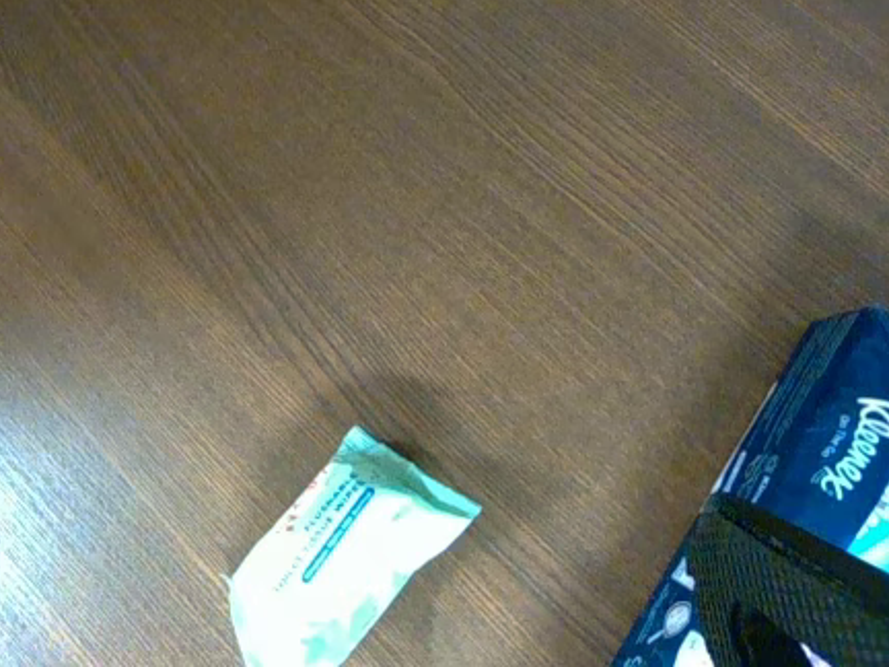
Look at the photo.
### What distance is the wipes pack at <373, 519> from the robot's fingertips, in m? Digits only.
0.202

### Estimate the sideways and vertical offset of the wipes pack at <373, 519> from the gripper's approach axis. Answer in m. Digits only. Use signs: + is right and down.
0.003, 0.140

